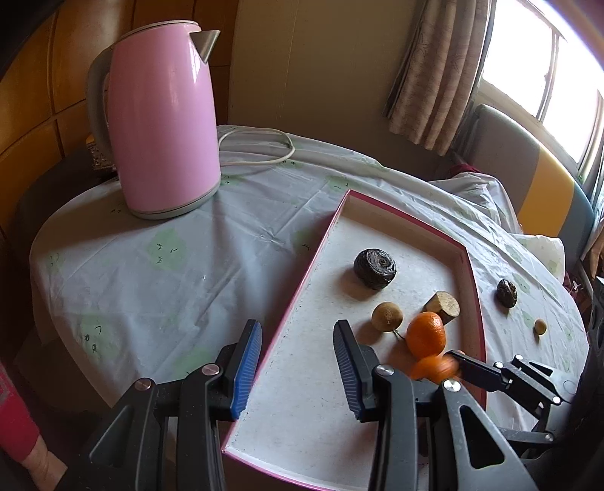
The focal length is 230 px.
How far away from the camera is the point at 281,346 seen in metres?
0.166

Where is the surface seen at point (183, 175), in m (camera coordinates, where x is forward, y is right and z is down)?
(0.229, -0.130, -0.100)

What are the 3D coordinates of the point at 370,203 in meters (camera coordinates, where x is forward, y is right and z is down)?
(0.281, 0.095, -0.077)

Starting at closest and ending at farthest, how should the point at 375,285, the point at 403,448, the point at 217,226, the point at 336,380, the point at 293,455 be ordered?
the point at 403,448
the point at 293,455
the point at 336,380
the point at 375,285
the point at 217,226

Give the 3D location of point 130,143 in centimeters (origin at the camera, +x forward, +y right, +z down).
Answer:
(17.5, -17.8, -12.8)

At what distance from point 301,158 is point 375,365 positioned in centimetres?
37.8

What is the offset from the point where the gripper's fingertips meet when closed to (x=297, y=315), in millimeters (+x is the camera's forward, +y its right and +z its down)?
(55, 1, 7)

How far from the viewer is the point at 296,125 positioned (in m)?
1.260

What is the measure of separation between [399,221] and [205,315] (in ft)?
0.828

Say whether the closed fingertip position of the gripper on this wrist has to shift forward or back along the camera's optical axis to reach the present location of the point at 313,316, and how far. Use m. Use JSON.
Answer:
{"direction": "forward", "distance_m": 0.057}

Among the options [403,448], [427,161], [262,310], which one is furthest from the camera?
[427,161]

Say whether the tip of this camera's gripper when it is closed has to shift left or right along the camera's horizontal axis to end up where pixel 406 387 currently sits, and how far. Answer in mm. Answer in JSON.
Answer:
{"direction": "right", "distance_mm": 38}

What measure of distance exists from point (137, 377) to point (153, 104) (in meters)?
0.248

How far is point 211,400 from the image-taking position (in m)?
0.063

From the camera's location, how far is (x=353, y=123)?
43.50 inches

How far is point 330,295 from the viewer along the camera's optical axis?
0.670 feet

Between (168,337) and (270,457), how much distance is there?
11.8cm

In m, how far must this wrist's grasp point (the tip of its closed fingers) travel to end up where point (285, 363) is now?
0.047

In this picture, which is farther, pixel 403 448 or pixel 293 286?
pixel 293 286

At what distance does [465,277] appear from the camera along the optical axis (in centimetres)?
23.8

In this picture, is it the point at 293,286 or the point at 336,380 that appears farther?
the point at 293,286

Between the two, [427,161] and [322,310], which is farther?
[427,161]

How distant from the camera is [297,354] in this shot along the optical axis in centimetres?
16.4

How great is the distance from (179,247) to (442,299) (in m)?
0.275

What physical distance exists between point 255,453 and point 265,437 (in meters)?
0.014

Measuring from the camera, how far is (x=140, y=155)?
18.7 cm

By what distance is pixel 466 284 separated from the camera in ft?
0.754
